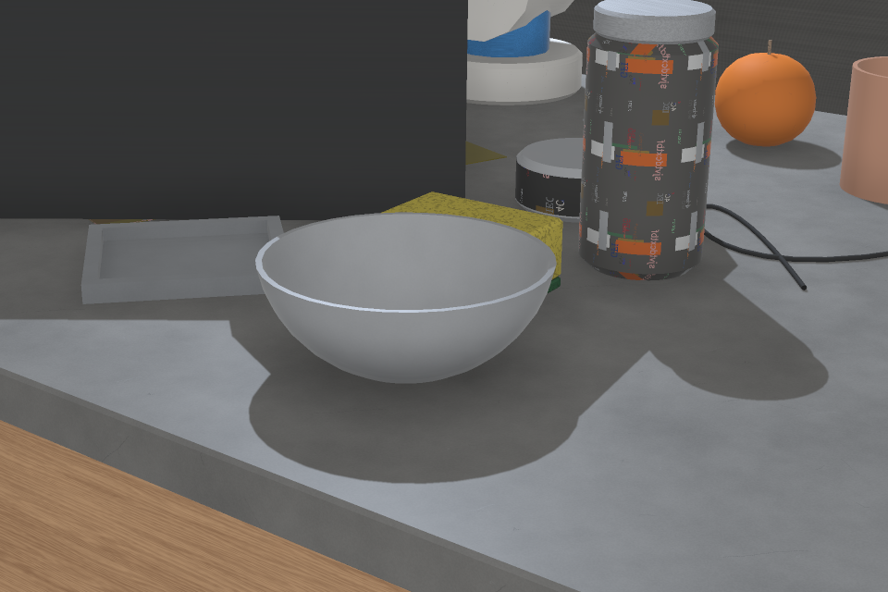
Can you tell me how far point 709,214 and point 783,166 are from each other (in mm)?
135

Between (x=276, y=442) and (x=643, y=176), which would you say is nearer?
(x=276, y=442)

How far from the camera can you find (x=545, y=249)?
0.709m

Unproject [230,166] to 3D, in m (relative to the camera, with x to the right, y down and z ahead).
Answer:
(-0.132, -0.081, 0.901)

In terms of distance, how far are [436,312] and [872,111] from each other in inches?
17.54

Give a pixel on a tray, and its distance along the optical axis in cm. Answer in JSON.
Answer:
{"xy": [175, 259], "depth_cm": 83.6}

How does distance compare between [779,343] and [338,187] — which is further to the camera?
[338,187]

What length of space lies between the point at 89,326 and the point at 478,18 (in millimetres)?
555

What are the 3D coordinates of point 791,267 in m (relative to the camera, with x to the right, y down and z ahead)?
(0.199, -0.016, 0.832)

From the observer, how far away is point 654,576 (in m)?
0.528

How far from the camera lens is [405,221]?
760mm

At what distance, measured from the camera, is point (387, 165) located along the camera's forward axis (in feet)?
2.958

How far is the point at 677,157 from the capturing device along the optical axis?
0.790 metres

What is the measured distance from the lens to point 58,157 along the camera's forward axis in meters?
0.898

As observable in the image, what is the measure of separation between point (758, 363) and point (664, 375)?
0.050 metres

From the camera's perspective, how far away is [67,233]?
0.887 m

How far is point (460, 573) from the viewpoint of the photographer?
54.9cm

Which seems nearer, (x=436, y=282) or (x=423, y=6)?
(x=436, y=282)
